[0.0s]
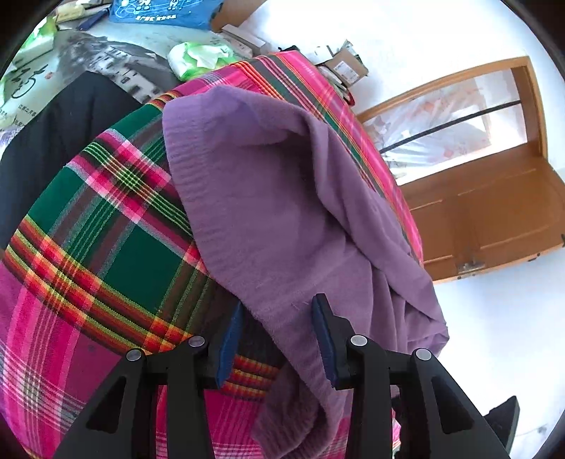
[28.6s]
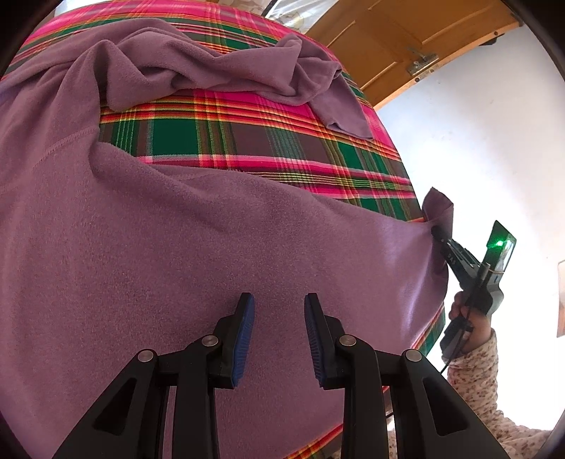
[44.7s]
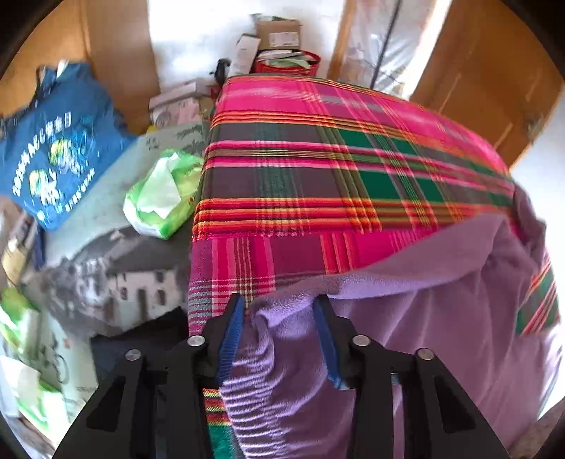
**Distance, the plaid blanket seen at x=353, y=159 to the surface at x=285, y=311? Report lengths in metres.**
Roughly 0.171 m in a straight line.

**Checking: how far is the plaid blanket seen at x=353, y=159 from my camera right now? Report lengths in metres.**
About 0.208 m from the camera.

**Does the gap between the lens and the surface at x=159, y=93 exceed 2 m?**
No.

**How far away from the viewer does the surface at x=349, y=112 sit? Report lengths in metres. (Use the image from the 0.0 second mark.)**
I'd say 0.452 m.

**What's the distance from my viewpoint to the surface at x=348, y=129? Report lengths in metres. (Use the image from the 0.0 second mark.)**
It's 0.395 m away.

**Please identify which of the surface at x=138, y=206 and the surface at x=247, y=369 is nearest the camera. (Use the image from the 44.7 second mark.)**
Going with the surface at x=247, y=369.

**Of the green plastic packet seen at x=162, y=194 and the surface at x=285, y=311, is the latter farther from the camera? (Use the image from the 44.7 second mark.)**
No.

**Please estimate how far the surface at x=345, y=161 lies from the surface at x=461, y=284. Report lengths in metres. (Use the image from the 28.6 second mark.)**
Around 0.230 m.

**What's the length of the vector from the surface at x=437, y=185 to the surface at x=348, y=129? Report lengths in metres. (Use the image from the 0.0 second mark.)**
That's roughly 1.575 m.

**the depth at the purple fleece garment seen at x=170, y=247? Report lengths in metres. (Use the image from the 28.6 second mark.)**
It's 0.107 m away.

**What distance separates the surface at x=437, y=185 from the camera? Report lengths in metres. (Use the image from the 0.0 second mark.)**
Maybe 1.431 m.

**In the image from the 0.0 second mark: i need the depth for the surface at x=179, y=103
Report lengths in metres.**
It's 0.114 m away.

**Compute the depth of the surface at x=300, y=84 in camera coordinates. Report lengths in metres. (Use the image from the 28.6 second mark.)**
0.197 m.

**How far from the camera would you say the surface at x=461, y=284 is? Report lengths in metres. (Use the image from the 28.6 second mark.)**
0.221 m or so.

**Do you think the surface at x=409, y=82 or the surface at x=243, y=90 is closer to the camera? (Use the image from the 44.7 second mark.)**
The surface at x=243, y=90 is closer.

